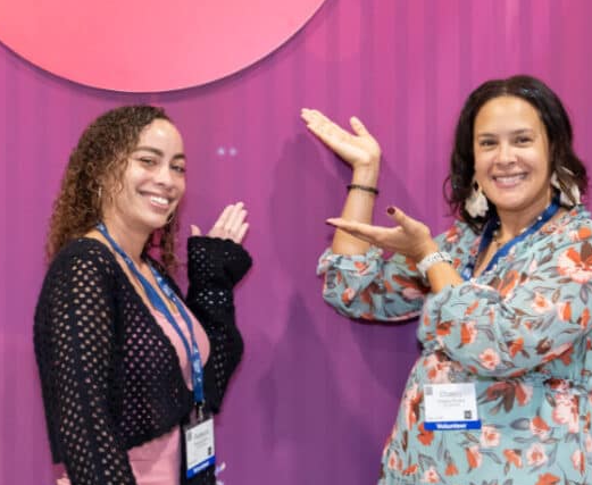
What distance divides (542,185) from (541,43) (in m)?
0.61

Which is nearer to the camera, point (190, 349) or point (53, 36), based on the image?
point (190, 349)

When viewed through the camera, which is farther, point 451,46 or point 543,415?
point 451,46

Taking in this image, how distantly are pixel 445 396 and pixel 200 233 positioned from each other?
81 cm

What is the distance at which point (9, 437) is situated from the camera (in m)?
2.83

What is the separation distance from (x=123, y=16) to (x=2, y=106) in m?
0.40

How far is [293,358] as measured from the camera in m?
2.84

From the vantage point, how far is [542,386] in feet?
7.55

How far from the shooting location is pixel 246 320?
2.83 metres

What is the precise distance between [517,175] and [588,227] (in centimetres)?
18

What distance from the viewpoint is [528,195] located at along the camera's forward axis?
91.4 inches

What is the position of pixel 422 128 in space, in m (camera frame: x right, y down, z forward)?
(0.33, -0.30, 2.81)

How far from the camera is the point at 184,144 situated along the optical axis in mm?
2801

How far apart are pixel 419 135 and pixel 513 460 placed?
0.91m

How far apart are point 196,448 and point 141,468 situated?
0.15 m

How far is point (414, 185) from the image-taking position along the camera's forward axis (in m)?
2.83

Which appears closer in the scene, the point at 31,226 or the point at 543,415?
the point at 543,415

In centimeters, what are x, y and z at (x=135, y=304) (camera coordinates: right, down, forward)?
(-32, 12, 211)

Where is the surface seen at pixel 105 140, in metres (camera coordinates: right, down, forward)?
(-0.42, -0.22, 2.30)

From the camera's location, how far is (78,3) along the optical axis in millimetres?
2753

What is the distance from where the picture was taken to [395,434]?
2.47m
